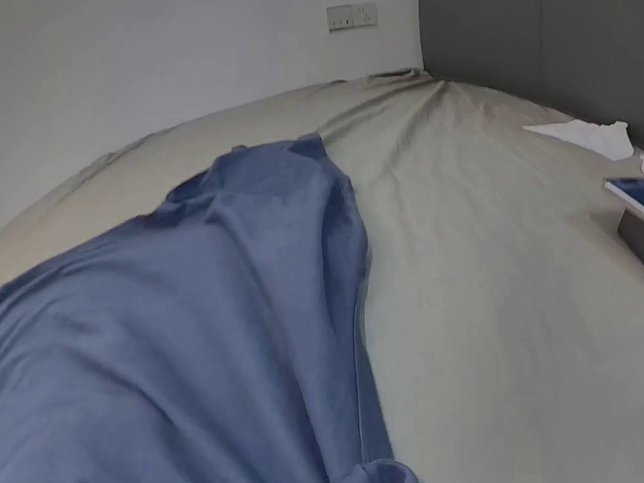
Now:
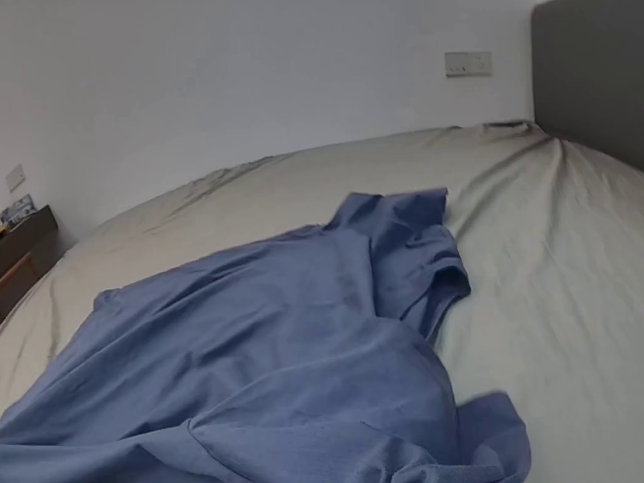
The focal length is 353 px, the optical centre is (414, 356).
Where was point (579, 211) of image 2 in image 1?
[439, 132]
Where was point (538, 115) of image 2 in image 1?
[427, 63]
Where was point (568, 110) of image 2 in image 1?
[454, 53]
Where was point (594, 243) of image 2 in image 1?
[447, 155]
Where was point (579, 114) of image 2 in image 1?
[464, 54]
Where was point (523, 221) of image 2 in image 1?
[373, 146]
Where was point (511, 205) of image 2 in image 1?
[365, 135]
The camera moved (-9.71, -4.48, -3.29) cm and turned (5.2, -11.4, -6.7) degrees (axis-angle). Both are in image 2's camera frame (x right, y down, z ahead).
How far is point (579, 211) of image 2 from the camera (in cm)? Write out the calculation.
In image 1: (439, 132)
Lens distortion: too large to triangulate
Depth ≈ 48.7 cm
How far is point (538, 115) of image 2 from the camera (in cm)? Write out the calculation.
In image 1: (427, 63)
Lens distortion: too large to triangulate
Depth ≈ 106.9 cm
